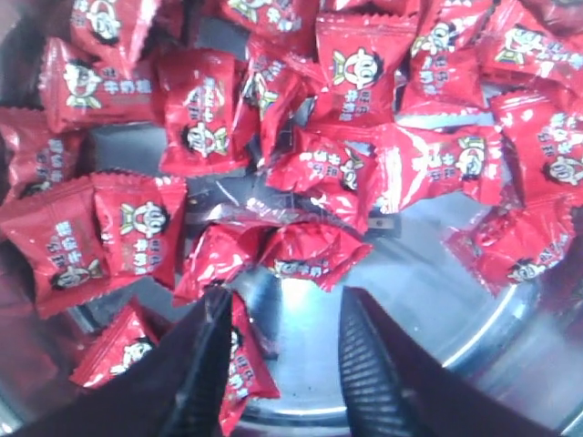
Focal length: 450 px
From the camera's viewpoint, the farther of the point at x=122, y=387 and the point at x=92, y=342 is the point at x=92, y=342.
Comparing the point at x=138, y=286 and the point at x=568, y=91, the more distant object is the point at x=138, y=286.
In camera coordinates, the point at x=558, y=252 has a depth of 15.3 centimetres.
In camera coordinates, the point at x=175, y=37 has a depth of 14.9 centimetres.
The camera sees the point at x=108, y=188 at a depth of 15.3 centimetres.
